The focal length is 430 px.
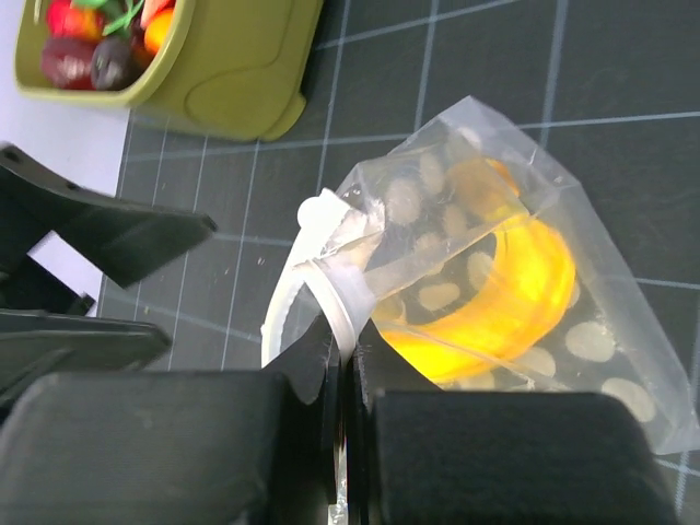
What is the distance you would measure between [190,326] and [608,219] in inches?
18.27

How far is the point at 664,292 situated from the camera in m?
0.264

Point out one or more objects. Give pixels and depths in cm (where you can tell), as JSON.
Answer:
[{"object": "yellow banana", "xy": [531, 289], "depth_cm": 29.3}, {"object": "green bin", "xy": [242, 66], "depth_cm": 37.9}, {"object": "zip-top bag", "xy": [525, 181], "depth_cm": 31.3}, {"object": "black grid mat", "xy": [492, 66], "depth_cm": 34.4}, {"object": "pale zipper", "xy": [281, 292]}]

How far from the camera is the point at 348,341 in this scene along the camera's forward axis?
0.337 ft

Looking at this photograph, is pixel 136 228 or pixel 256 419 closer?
pixel 256 419

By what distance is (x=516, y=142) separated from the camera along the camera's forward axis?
1.058ft

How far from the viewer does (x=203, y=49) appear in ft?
1.129

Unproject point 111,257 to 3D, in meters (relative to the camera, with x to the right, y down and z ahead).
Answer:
(-0.141, -0.003, 0.249)

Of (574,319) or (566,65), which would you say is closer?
(574,319)

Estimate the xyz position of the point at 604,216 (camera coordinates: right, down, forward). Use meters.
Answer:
(0.171, -0.031, 0.288)

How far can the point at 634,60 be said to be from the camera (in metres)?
0.287

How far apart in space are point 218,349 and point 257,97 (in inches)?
11.16

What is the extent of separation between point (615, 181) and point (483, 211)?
8.8 cm

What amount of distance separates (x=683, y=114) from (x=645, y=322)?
0.133 metres

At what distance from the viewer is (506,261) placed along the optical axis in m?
0.300

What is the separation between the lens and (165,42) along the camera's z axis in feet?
1.043

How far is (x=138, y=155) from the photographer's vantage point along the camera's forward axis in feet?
2.164

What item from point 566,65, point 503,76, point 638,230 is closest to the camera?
point 638,230
